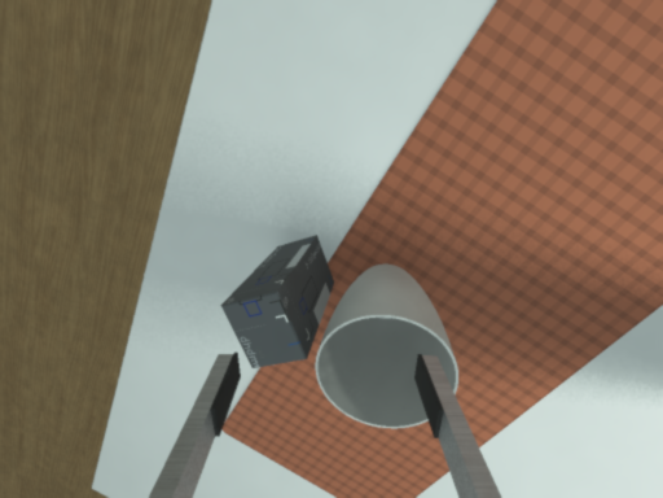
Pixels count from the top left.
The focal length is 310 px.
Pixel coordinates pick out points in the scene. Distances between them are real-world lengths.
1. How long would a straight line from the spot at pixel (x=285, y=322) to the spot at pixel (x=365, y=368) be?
8 cm.
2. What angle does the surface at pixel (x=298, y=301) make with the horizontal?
90°.
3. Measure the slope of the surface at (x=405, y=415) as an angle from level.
89°.
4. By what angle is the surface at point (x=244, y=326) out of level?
0°.
